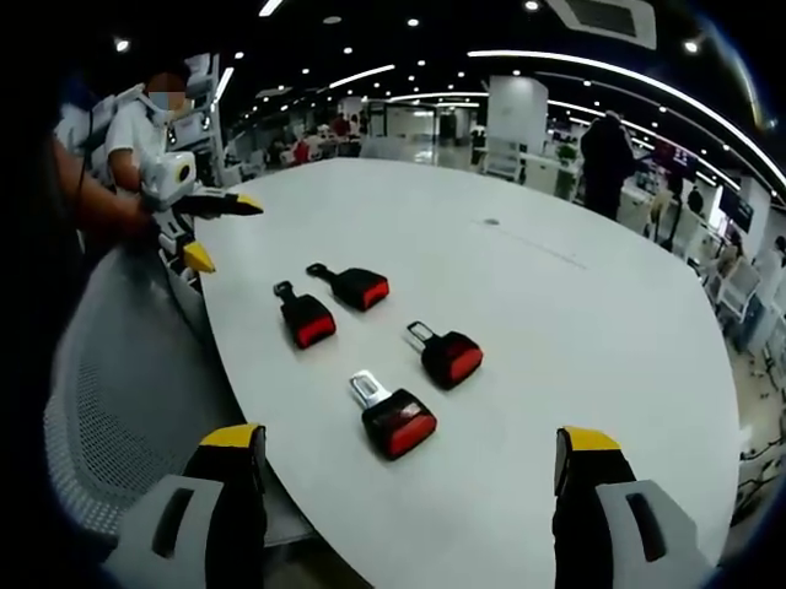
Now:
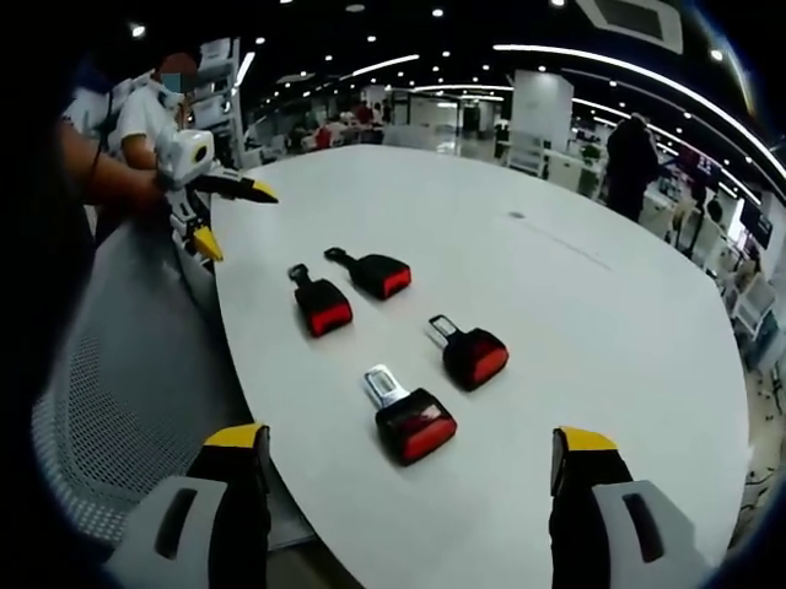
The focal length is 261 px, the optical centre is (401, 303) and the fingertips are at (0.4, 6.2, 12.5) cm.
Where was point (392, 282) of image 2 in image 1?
[371, 294]
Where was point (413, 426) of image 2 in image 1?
[396, 423]
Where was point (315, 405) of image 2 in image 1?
[305, 410]
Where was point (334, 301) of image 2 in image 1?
[318, 314]
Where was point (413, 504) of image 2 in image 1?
[401, 496]
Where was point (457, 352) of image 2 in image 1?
[434, 355]
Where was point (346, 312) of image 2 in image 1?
[330, 324]
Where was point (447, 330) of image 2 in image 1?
[424, 335]
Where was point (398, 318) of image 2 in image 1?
[378, 327]
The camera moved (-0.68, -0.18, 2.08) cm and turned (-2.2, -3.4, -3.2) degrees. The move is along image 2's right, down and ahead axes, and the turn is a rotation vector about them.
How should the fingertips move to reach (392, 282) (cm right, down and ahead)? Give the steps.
In image 1: (371, 294)
Lens distortion: small
Corrected for the turn = (371, 294) rotated by (2.2, 3.4, 3.2) degrees = (387, 283)
Parallax in x = 387 − 392 = -5 px, too small to triangulate
Depth by eye ≈ 31.6 cm
Right of the camera = (x − centre x) × depth ÷ focal length = (392 − 401) × 31.6 ÷ 261 = -1.1 cm
Down from the camera = (y − centre y) × depth ÷ focal length = (282 − 303) × 31.6 ÷ 261 = -2.5 cm
Offset = (right, down, depth) − fingertips = (-1.1, -2.5, 31.6) − (0.4, 6.2, 12.5) = (-1.5, -8.7, 19.1) cm
Would the fingertips close on that exact spot? no
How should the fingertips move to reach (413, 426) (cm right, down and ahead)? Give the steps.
In image 1: (396, 423)
Lens distortion: small
Corrected for the turn = (396, 423) rotated by (2.2, 3.4, 3.2) degrees = (405, 411)
Parallax in y = 411 − 426 = -15 px
Pixels from centre = 411 − 303 = 108 px
Depth = (focal length × move down − pixels from centre × move ahead) ÷ parallax = (261 × (-0.18) − 108 × 2.08) ÷ (-15) = (-46.98 − 224.64) ÷ (-15) = -271.62 ÷ (-15) = 18.1 cm
Right of the camera ≈ 0.9 cm
Down from the camera ≈ 9.3 cm
Offset = (right, down, depth) − fingertips = (0.9, 9.3, 18.1) − (0.4, 6.2, 12.5) = (0.5, 3.1, 5.6) cm
Would the fingertips close on that exact spot? no
